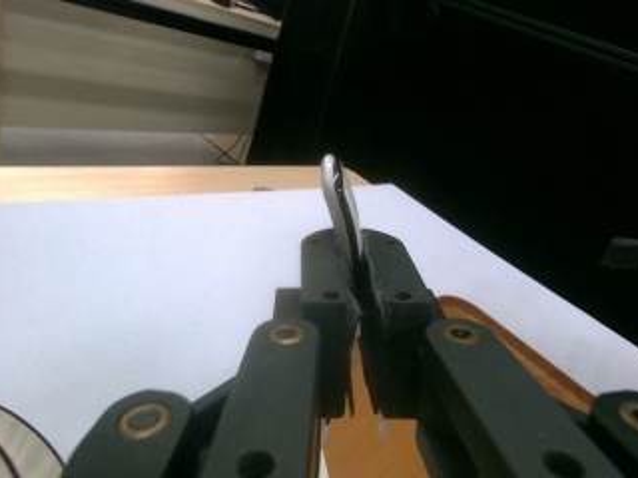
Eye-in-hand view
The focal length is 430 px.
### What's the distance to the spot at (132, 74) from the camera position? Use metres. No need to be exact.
about 1.37 metres

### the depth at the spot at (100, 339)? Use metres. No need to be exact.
about 0.26 metres

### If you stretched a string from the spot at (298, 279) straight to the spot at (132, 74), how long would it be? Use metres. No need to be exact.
about 1.27 metres

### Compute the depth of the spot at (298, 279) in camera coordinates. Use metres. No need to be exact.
about 0.39 metres

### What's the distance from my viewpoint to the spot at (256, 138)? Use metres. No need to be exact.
about 1.46 metres

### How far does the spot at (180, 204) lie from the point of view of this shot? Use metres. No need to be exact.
about 0.43 metres

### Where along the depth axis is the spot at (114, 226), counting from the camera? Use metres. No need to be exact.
about 0.36 metres

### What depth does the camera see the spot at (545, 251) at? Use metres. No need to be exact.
about 1.16 metres

